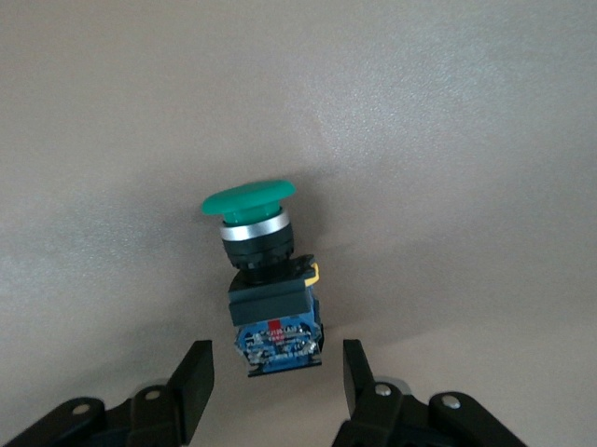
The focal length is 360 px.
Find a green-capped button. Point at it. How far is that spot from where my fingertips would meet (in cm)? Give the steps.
Where the fingertips would meet: at (277, 356), depth ≈ 16.4 cm
Green-capped button: at (247, 204), depth ≈ 13.9 cm
Ahead = object depth − fingertip depth = 13.9 − 16.4 = -2.5 cm
Right of the fingertips ≈ -1.0 cm
Down from the fingertips ≈ -6.8 cm
Straight-line distance = √(ahead² + right² + down²) = √((-2.5)² + (-1.0)² + (-6.8)²) = 7.3 cm
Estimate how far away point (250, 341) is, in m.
0.14
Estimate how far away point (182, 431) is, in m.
0.12
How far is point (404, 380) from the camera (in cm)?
18.0
